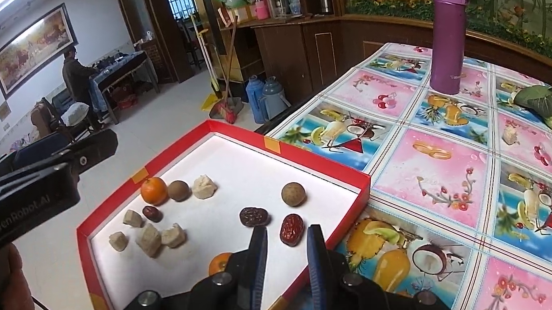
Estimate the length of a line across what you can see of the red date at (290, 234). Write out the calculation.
True size ≈ 2.7 cm
Edge pixels: (288, 246), (296, 214)
Size in the image = √((296 - 288)² + (246 - 214)²) = 33 px
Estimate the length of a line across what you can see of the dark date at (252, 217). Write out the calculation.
True size ≈ 2.7 cm
Edge pixels: (239, 217), (269, 217)
Size in the image = 269 - 239 = 30 px
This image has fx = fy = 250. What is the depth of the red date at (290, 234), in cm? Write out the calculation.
Depth = focal length × true size / size in the image = 250 × 2.7 / 33 = 20.5 cm
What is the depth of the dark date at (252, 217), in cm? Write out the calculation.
Depth = focal length × true size / size in the image = 250 × 2.7 / 30 = 22.5 cm
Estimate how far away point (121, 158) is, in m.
1.994
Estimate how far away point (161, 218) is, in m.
0.252
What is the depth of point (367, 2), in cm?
109.6
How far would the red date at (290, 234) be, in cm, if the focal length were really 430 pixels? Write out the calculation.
Depth = focal length × true size / size in the image = 430 × 2.7 / 33 = 35.2 cm
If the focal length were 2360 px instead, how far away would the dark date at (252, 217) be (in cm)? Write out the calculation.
Depth = focal length × true size / size in the image = 2360 × 2.7 / 30 = 212.4 cm
